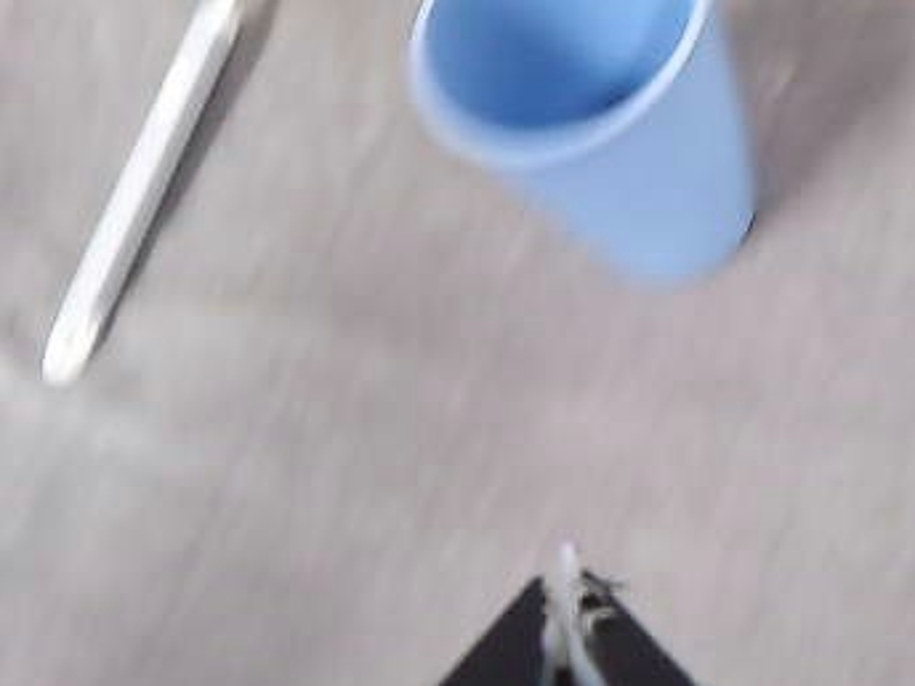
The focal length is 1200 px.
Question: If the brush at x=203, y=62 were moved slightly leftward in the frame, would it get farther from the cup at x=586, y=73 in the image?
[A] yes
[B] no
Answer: [A]

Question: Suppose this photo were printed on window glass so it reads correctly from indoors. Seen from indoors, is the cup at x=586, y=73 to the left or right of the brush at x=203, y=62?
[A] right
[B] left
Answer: [A]

